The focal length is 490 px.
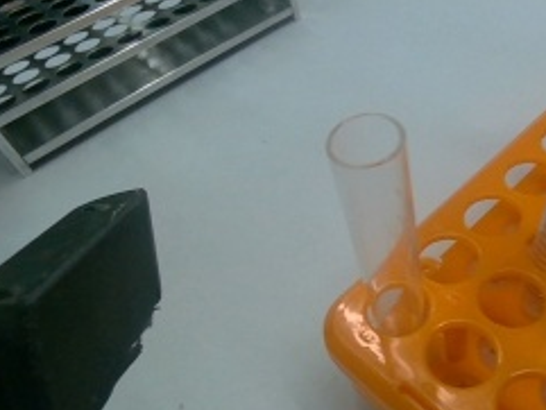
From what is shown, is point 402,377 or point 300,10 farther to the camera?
point 300,10

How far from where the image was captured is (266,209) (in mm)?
260

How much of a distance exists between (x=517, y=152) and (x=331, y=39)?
237mm

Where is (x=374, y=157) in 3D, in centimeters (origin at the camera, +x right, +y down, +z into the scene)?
(2.0, -0.9, 9.3)

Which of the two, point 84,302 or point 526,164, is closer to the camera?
point 84,302

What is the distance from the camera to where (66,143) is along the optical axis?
0.369 meters

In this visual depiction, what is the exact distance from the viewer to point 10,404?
6.6 centimetres

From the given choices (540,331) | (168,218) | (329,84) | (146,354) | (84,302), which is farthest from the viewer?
(329,84)

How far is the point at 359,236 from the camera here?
0.344 feet

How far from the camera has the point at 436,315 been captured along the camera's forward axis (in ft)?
0.433

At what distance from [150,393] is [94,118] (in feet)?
0.721

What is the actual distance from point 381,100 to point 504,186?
0.506 feet

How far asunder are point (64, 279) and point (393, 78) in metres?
0.283

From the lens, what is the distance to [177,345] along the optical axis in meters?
0.214

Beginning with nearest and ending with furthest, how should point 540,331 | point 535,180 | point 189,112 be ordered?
point 540,331 < point 535,180 < point 189,112

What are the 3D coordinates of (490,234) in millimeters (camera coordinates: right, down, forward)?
(69, 9, 149)

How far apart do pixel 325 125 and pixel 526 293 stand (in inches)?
7.30

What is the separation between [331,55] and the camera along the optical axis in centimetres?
35.7

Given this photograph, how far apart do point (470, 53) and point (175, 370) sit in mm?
259

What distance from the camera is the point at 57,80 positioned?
0.342m

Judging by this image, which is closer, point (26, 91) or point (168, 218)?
point (168, 218)

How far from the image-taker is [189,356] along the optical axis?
20.9 cm

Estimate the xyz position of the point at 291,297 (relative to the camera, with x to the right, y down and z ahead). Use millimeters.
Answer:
(9, 40, 214)
